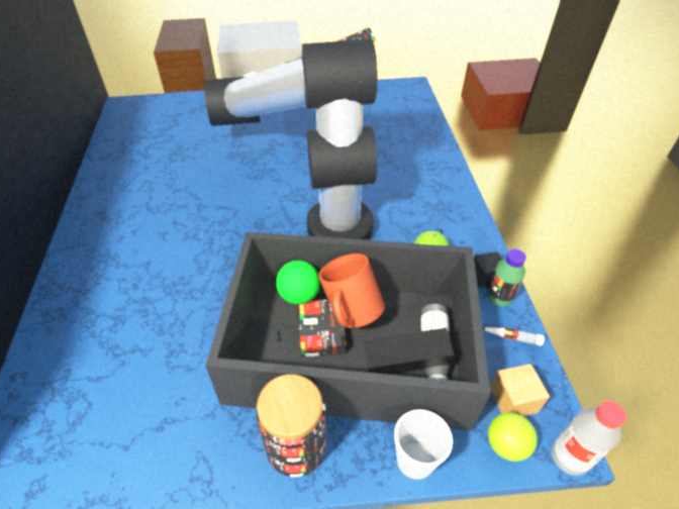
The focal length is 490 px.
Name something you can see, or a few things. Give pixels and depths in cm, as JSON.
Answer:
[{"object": "cube", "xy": [486, 268], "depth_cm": 89.2}, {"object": "cup", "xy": [421, 442], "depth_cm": 71.4}, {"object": "marker", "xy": [516, 335], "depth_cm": 83.1}]

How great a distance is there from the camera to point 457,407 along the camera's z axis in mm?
685

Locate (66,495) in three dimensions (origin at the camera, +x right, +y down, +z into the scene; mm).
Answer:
(-377, 332, 664)

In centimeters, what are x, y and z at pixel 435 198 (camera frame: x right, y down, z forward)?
(20.9, -12.2, 108.4)

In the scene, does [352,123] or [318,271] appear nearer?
[352,123]

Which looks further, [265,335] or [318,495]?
[265,335]

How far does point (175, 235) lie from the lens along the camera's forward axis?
1.001 meters

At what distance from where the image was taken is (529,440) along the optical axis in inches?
26.56

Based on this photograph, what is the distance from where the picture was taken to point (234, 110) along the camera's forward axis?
3.462ft

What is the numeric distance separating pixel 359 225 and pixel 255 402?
402 millimetres

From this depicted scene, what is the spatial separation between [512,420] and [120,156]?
102.9 centimetres

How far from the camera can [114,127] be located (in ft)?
4.149

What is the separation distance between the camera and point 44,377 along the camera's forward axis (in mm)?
783

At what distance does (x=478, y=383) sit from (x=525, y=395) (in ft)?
0.356

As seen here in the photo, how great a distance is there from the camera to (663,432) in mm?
1700

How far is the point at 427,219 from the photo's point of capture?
3.408 ft

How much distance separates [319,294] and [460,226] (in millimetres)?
336

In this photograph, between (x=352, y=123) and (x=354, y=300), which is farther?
(x=352, y=123)
